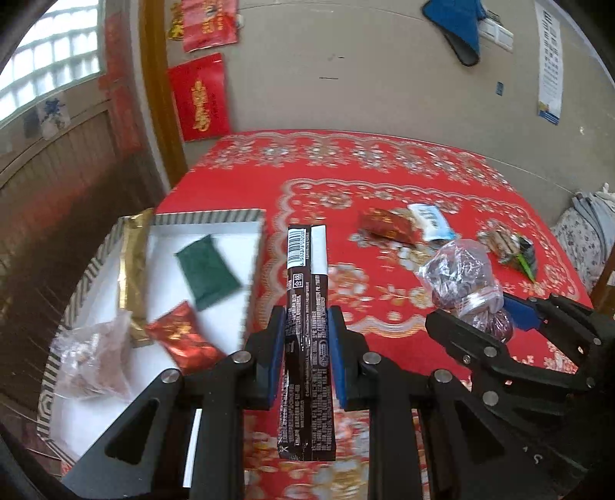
checking depth order, the long brown snack bar at x=304, y=335 or the striped box at x=215, y=216 nearer the camera?
a: the long brown snack bar b: the striped box
a: the long brown snack bar
Tell me if the surface at x=122, y=361 is farther away than the gold packet at x=133, y=269.
a: No b: Yes
a: No
How far is the surface at x=376, y=326 from where the picture was taken?
a: 0.208 m b: 0.099 m
a: 0.208 m
Which is the closer of the two, the surface at x=135, y=327 or the surface at x=422, y=107?
a: the surface at x=422, y=107 b: the surface at x=135, y=327
b: the surface at x=135, y=327
